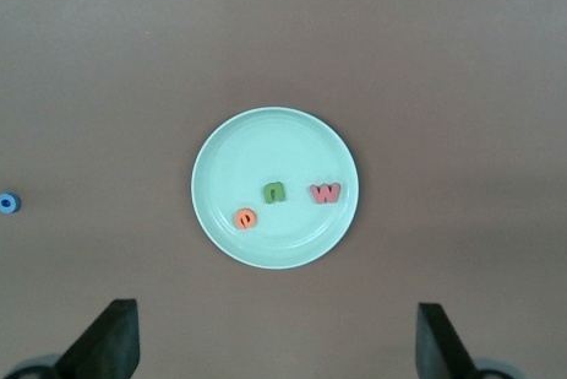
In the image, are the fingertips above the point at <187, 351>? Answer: yes
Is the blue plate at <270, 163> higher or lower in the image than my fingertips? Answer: higher
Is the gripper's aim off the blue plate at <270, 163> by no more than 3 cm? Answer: no
